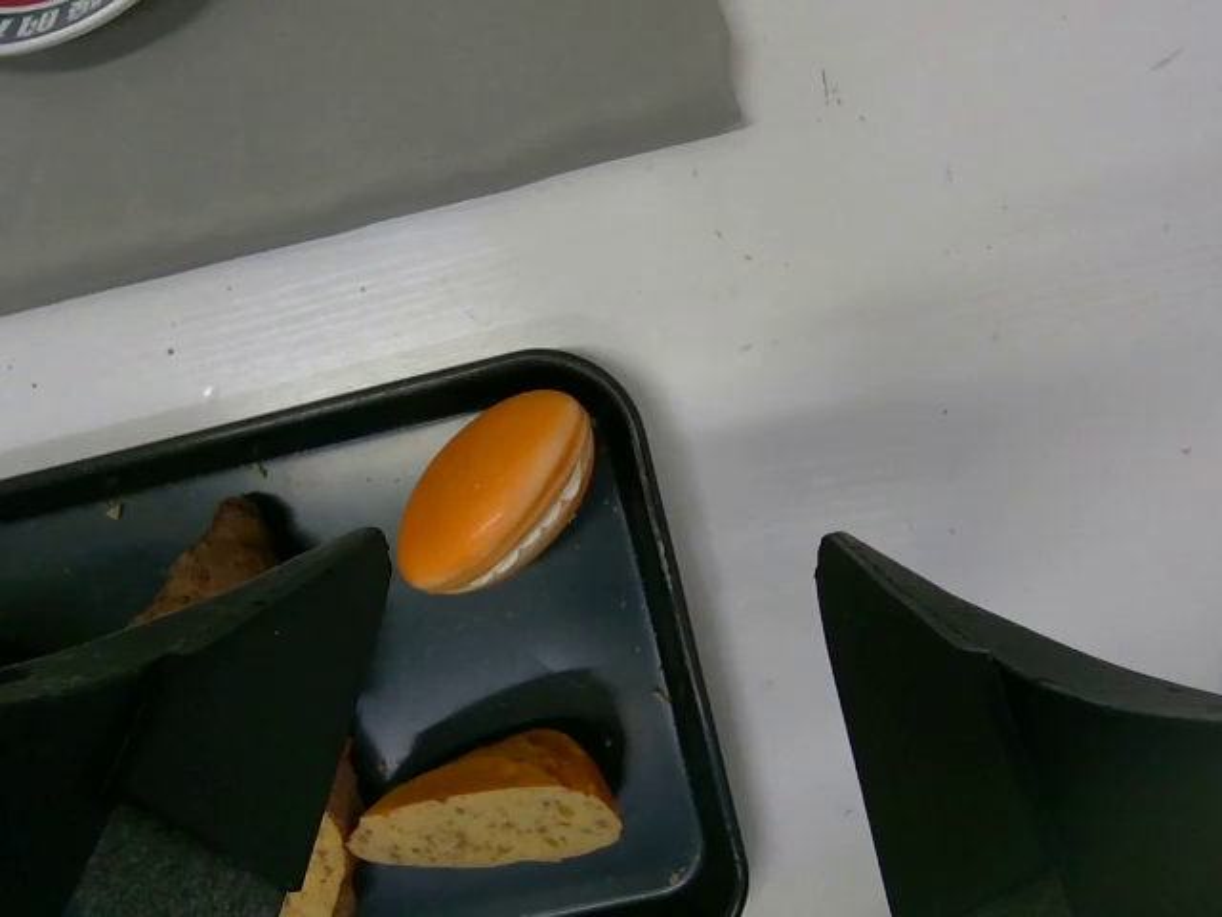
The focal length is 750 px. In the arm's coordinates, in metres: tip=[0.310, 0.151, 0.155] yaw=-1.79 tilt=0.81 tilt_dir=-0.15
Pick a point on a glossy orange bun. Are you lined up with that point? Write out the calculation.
Glossy orange bun: pixel (503, 488)
Where the gripper would land, going straight down: (638, 485)
Offset right in the image: about -0.041 m
Offset up in the image: about 0.002 m
Image right, in the arm's axes = (cos(yaw), sin(yaw)) = (cos(-1.79), sin(-1.79)) = (-0.217, -0.976)
Image up, in the arm's axes = (-sin(yaw), cos(yaw)) = (0.976, -0.217)
Move = offset right * image right + offset up * image up = -0.041 * (-0.217, -0.976) + 0.002 * (0.976, -0.217) = (0.011, 0.040) m
Goal = tip + move = (0.310, 0.151) + (0.011, 0.040) = (0.321, 0.191) m
Length of the move = sqrt(0.011^2 + 0.040^2) = 0.041 m
Lined up (within 0.02 m)? 0.041 >= 0.02, so no
